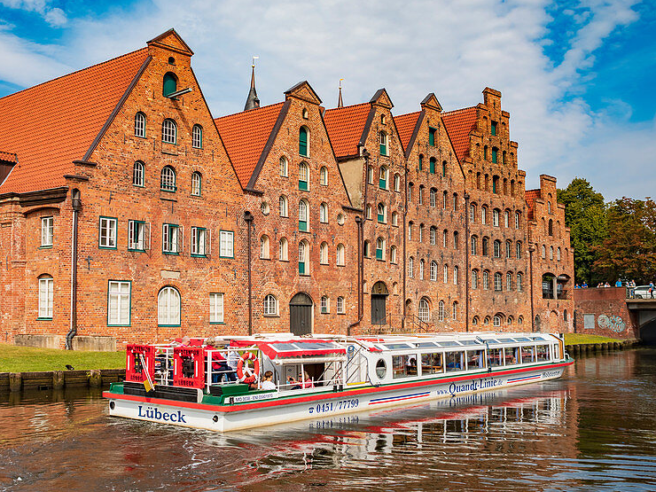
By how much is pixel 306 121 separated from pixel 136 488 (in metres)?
35.1

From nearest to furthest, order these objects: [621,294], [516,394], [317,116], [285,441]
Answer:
[285,441] < [516,394] < [317,116] < [621,294]

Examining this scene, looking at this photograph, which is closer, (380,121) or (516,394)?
(516,394)

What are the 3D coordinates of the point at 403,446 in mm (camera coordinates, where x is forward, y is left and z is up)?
(19178, -1973, -5251)

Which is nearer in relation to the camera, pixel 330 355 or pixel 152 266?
pixel 330 355

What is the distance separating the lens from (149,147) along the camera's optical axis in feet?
119

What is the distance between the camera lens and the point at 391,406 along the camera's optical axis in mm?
26230

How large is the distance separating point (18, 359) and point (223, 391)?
13.1m

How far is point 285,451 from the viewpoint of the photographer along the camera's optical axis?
17.8m

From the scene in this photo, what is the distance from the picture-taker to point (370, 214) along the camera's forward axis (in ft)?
169

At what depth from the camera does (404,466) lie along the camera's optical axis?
1661 centimetres

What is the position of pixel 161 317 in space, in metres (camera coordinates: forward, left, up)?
(36.35, 8.45, -3.65)

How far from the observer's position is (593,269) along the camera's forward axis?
81.9 metres

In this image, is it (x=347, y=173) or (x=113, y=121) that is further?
(x=347, y=173)

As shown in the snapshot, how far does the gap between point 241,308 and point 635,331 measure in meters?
51.5

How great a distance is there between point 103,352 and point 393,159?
28.9 metres

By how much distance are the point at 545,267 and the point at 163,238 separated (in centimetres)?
4780

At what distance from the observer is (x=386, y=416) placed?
24.5 m

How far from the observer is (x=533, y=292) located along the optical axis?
233 ft

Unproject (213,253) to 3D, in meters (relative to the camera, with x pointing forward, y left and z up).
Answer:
(39.42, 6.31, -0.39)

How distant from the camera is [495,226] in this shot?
66.7m

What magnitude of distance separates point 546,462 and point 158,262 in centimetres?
2359

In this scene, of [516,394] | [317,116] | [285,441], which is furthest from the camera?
[317,116]
